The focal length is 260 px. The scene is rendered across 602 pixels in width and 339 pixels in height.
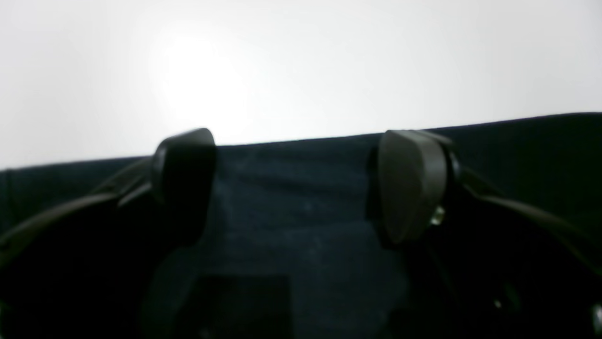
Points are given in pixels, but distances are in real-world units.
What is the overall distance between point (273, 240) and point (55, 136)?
97 millimetres

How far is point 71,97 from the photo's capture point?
0.107 m

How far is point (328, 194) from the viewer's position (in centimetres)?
10.2

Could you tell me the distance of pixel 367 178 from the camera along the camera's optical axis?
103 millimetres

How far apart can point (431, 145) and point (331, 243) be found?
5.3cm

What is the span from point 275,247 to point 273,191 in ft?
0.071

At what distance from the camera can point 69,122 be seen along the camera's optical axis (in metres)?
0.106

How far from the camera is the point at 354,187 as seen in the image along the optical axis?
4.05 inches

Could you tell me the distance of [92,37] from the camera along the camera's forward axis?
0.368 ft

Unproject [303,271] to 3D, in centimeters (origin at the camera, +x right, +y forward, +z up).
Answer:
(0.1, 10.0, -3.9)

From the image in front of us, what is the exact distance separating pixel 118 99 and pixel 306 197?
0.088m

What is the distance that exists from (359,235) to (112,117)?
0.365 ft

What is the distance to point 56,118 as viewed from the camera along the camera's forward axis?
10.5 centimetres

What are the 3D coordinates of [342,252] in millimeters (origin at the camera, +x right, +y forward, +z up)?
(16, 100, -32)

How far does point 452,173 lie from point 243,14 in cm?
11.3

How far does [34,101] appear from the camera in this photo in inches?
4.15

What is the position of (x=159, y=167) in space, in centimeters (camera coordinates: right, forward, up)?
(-3.6, 6.7, 0.1)

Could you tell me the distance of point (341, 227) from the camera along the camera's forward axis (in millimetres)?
102
